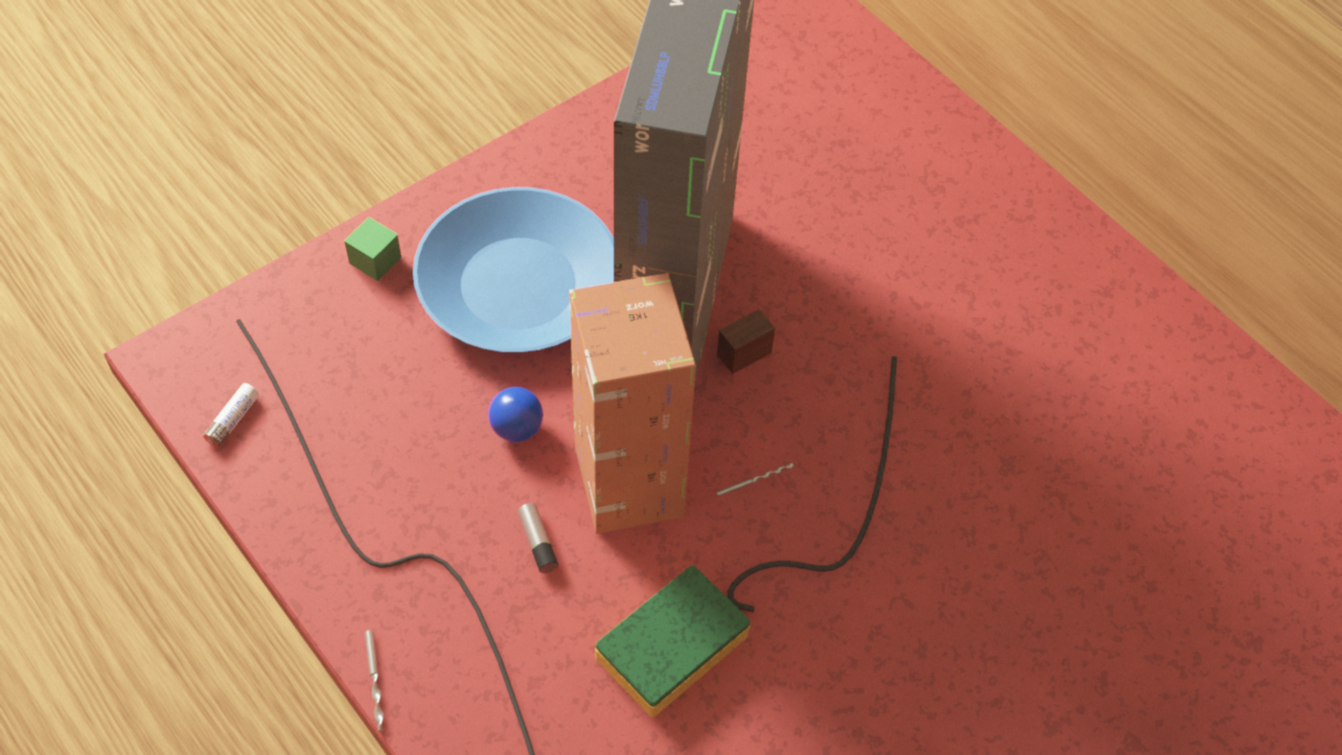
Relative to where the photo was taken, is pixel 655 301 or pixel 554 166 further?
pixel 554 166

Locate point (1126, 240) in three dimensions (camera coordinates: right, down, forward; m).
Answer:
(0.368, -0.110, 1.319)

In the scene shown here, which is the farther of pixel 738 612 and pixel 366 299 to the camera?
pixel 366 299

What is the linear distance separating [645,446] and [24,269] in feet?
4.393

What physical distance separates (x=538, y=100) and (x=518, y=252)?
1.058m

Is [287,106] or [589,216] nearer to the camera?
[589,216]

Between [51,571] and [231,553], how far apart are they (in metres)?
0.204

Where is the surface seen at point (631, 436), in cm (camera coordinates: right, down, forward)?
(-2.6, 3.8, 105.7)

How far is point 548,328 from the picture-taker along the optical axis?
1.245 m

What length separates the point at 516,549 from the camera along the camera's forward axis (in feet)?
3.770

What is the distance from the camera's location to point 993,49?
1.342m

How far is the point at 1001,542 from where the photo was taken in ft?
3.818

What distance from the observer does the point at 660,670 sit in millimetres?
1075

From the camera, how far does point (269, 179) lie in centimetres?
220.9

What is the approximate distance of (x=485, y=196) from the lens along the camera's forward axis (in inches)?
50.90

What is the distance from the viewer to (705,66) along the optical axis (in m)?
0.979

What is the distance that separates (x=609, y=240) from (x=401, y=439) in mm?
227

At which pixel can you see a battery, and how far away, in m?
(538, 537), 1.139 m
